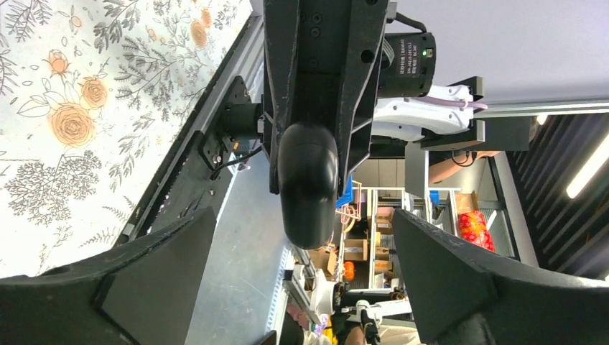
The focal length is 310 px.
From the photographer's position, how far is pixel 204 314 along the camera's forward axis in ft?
1.57

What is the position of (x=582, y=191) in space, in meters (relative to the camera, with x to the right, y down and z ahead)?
(2.898, 0.165, 3.197)

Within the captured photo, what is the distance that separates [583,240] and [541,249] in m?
0.64

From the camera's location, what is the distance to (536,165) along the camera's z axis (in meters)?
3.92

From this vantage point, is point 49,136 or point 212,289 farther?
point 212,289

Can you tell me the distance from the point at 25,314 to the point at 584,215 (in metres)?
4.29

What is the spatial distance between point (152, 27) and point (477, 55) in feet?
2.21

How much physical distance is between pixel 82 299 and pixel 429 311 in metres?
0.10

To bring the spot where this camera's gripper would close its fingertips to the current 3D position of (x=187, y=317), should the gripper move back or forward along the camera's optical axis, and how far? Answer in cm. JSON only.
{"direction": "back", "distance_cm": 3.0}

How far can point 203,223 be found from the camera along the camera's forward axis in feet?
0.44

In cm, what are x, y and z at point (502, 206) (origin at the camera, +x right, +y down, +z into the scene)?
(273.0, 42.9, 425.7)

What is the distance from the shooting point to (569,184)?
11.073 feet

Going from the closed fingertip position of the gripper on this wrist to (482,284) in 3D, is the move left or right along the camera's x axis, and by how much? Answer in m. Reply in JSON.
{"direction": "right", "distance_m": 0.045}

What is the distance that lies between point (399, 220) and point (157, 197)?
1.110ft

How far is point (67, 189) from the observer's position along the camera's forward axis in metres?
0.28

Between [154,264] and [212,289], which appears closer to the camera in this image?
[154,264]

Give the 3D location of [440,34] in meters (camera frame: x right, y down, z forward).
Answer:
(0.296, -0.309, 0.673)

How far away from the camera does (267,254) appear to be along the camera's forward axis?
0.73m

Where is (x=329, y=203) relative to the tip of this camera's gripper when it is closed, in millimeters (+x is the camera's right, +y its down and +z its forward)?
(12, -8, -27)

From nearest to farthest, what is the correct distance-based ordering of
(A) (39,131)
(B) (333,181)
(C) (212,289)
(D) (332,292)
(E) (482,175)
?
(B) (333,181) → (A) (39,131) → (C) (212,289) → (D) (332,292) → (E) (482,175)

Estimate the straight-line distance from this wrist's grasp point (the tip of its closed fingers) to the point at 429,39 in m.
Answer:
0.20

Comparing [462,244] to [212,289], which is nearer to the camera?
[462,244]

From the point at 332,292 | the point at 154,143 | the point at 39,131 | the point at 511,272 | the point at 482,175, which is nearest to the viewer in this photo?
the point at 511,272

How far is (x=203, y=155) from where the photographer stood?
47.0 centimetres

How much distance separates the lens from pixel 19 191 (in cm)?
24.1

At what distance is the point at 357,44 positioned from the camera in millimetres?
168

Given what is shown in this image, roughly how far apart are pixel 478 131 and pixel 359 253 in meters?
3.92
